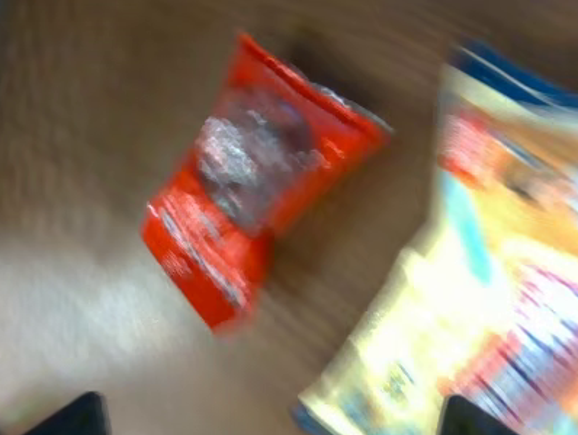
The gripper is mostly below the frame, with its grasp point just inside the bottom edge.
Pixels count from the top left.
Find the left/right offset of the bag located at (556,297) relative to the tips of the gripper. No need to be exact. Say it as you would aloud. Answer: Right: twelve centimetres
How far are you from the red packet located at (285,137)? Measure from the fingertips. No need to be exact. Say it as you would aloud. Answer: Twenty centimetres
